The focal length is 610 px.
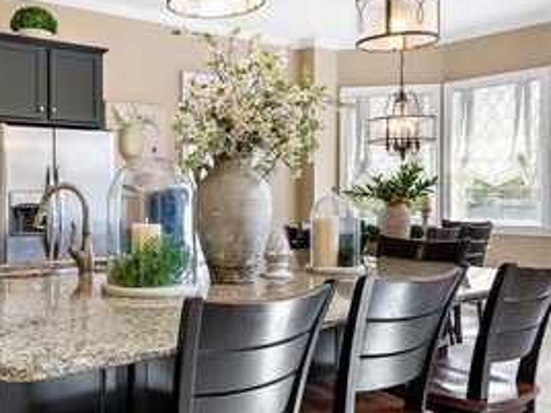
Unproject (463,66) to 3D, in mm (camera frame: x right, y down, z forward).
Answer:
(1950, -1542, 7385)

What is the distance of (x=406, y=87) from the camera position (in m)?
7.47

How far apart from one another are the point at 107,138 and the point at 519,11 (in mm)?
4330

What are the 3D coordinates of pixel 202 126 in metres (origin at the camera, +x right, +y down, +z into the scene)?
(-0.27, -0.29, 2.19)

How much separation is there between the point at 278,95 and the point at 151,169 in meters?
0.53

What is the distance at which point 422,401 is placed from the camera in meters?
1.97

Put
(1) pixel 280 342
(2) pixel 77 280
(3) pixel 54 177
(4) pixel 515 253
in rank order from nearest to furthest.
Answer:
(1) pixel 280 342
(2) pixel 77 280
(3) pixel 54 177
(4) pixel 515 253

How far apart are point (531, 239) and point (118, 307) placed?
5.95m

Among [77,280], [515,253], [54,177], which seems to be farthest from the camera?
[515,253]

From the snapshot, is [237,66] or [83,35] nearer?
[237,66]

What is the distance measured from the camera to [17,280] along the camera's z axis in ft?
6.98

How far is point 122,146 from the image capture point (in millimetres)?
3218

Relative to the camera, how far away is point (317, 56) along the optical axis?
24.0ft

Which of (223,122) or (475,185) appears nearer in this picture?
(223,122)

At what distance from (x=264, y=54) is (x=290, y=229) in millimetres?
3111

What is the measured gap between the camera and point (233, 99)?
219 centimetres

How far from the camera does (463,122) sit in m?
7.36

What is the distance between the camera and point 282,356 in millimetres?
1459

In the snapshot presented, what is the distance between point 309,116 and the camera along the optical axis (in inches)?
90.9

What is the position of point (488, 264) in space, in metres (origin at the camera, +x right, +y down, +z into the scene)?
(2.16, 0.61, 7.33)

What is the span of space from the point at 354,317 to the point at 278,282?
0.66 m

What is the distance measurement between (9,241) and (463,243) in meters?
2.82

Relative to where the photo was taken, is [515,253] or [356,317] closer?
[356,317]
